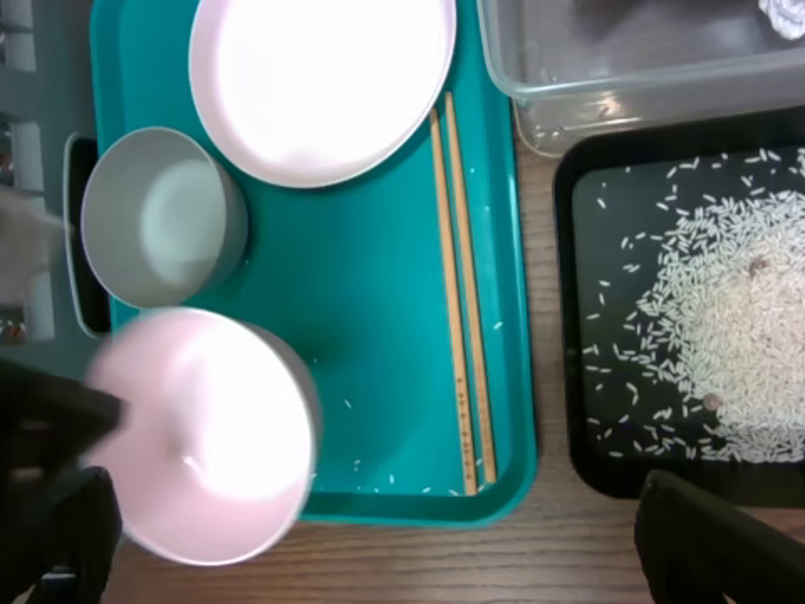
What is the depth value of the teal tray @ 336,284, in millimeters? Return JSON.
Answer:
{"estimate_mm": 363}
What's the approach-axis offset to the pale pink plate @ 205,455 from the fingertips, in millimeters? Return JSON.
Answer:
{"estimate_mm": 154}
Quick one: lateral offset from the jaws to the teal tray @ 336,284, in millimeters? Return JSON. Positive means right.
Answer:
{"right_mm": -27}
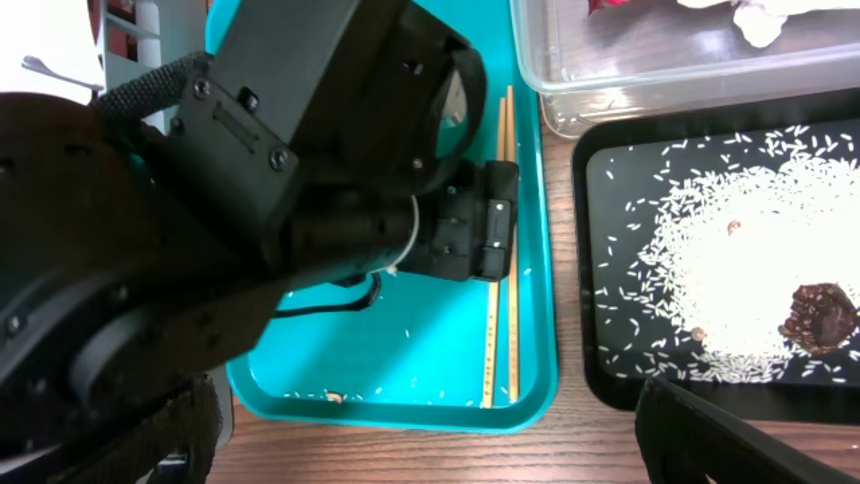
What is the depth value of the black tray @ 793,401, in millimeters? Return JSON.
Answer:
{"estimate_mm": 271}
What's the approach-axis offset to the teal tray @ 393,355 from the fingertips, in millimeters? Return JSON.
Answer:
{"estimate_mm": 223}
Quick one: lateral offset from the jaws to the teal tray @ 393,355, in millimeters? Return JSON. Positive means right.
Answer:
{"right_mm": -30}
